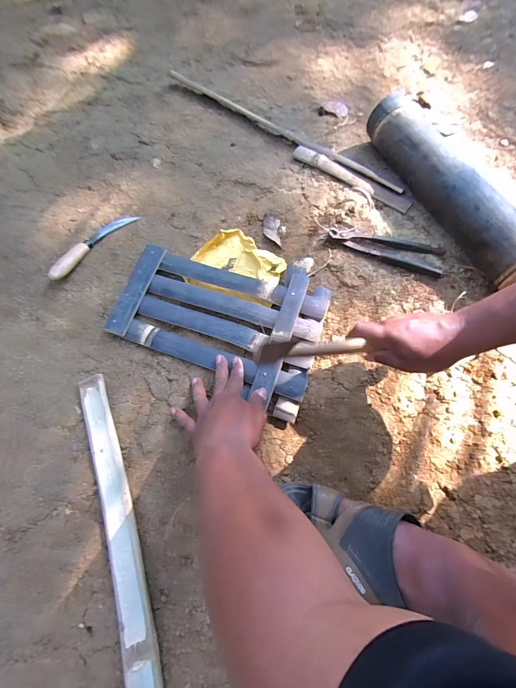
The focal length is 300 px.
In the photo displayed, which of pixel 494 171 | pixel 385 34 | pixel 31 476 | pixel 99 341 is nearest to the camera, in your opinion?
pixel 31 476

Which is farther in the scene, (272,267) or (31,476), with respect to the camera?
(272,267)

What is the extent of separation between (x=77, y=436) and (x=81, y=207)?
1.578 ft

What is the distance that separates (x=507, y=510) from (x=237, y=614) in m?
0.451

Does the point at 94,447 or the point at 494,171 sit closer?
the point at 94,447

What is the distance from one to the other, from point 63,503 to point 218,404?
262 millimetres

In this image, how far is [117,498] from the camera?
1.340ft

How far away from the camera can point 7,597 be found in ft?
1.238

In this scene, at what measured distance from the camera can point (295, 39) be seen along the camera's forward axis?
91.2 centimetres

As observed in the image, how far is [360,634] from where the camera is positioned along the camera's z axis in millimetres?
121

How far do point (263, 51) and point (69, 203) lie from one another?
2.356 feet

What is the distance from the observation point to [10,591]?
0.379m

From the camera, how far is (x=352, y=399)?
47.8 cm

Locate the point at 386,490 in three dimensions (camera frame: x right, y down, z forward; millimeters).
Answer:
(181, 207, 430)

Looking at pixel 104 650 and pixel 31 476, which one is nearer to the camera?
pixel 104 650

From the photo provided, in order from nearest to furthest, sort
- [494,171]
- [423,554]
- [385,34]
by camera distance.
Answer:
[423,554] < [494,171] < [385,34]

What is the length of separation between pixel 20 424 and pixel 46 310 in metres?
0.202

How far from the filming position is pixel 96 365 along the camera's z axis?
50.1 cm

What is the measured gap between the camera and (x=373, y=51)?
865mm

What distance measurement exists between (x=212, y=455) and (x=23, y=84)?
119.4cm

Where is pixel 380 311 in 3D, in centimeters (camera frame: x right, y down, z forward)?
(21.3, -5.6, 53.0)

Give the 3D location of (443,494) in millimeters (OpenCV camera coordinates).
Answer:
(261, 212, 428)

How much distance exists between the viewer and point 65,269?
1.790 feet
